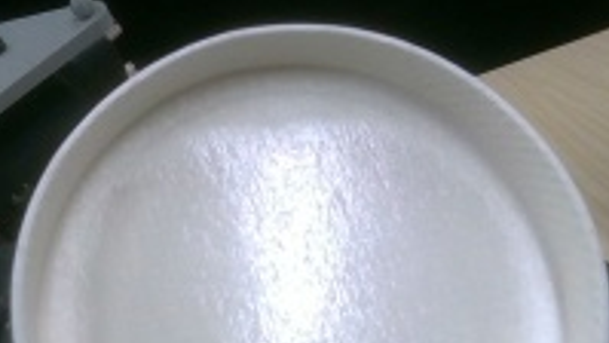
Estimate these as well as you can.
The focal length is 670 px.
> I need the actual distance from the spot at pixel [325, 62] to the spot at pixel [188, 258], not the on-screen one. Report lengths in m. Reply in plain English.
Estimated: 0.030 m.
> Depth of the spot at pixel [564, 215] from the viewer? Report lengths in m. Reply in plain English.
Depth: 0.080 m.
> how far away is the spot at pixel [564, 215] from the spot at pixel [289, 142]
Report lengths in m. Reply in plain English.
Estimated: 0.033 m.
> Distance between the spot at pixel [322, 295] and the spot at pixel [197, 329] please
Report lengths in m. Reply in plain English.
Roughly 0.015 m in a straight line.
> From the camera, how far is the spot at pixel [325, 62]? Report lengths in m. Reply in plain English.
I'd estimate 0.086 m.
